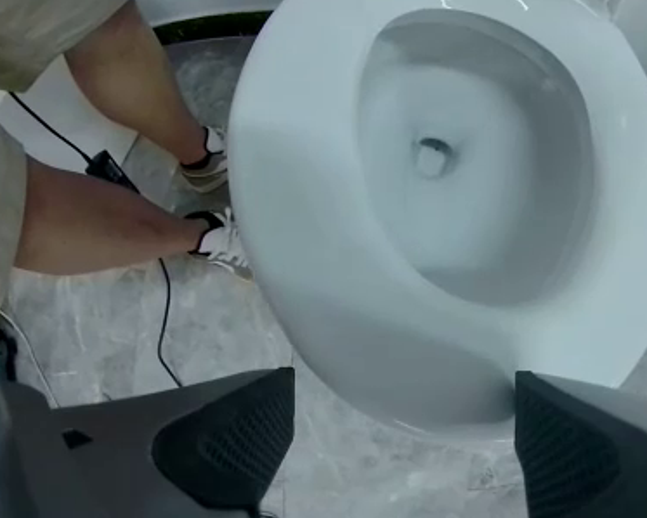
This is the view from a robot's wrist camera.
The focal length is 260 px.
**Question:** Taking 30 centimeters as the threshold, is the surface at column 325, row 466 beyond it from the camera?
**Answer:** yes

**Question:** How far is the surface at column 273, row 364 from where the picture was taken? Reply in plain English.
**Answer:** The estimated depth of the surface at column 273, row 364 from the camera is 55.9 centimeters.

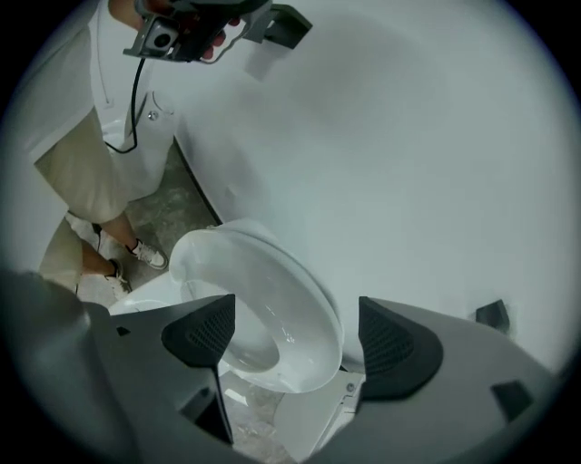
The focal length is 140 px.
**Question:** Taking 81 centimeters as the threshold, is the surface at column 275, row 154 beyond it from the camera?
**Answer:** no

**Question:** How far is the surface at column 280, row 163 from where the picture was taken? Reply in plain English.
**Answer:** The estimated depth of the surface at column 280, row 163 from the camera is 43.6 centimeters.

